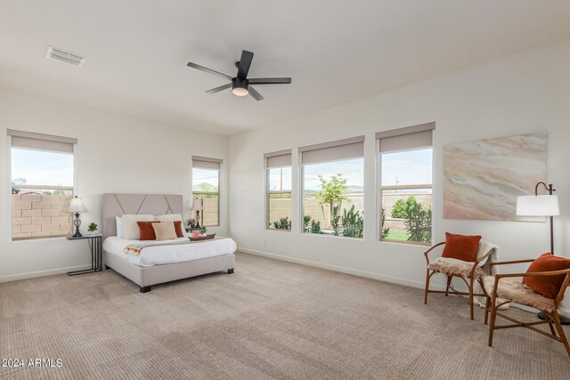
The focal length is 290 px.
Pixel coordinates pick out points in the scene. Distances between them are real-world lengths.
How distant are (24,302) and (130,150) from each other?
3.12m

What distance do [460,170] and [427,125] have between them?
2.53ft

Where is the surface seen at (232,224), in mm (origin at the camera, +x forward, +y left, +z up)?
(7289, 1337, -876)

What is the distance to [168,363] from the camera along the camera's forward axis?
2.23 metres

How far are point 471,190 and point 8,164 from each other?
6754 mm

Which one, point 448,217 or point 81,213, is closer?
point 448,217

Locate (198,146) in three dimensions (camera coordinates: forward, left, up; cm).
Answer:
(685, 206, 103)

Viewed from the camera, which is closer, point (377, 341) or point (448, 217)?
point (377, 341)

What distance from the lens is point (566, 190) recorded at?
3066 millimetres

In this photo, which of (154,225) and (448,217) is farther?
(154,225)

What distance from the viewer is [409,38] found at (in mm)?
3068

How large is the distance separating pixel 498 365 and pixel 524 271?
5.36 ft

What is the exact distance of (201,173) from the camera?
7012 mm

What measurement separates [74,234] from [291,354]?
4537 mm

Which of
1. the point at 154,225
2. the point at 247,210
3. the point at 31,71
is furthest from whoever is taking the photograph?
the point at 247,210

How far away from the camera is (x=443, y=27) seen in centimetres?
287

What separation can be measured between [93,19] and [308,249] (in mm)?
4578

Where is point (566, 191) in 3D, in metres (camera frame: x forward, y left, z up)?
(3.06, -2.99, -0.02)

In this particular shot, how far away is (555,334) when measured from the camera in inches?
105

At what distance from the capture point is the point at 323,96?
15.5 feet

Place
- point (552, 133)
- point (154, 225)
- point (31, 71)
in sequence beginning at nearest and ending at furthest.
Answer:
point (552, 133), point (31, 71), point (154, 225)

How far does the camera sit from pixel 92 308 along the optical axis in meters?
3.34

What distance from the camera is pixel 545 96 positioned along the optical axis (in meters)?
3.22
